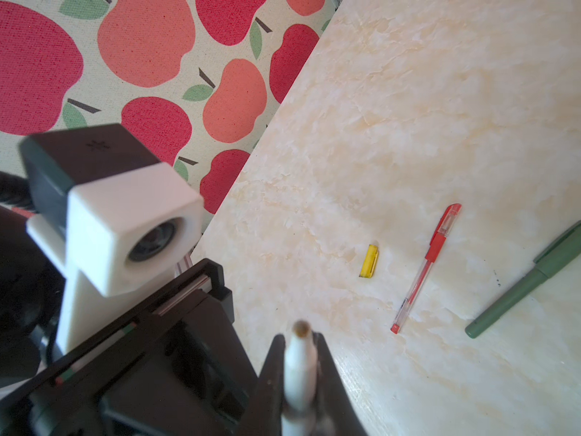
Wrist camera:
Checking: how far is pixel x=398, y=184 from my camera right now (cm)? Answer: Roughly 32.6 centimeters.
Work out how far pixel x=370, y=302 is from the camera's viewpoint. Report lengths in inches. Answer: 11.9 inches or so.
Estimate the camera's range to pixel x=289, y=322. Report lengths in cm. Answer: About 37.1 centimeters from the camera.
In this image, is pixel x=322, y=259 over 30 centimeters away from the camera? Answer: yes
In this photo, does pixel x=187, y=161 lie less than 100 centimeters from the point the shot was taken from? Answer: yes
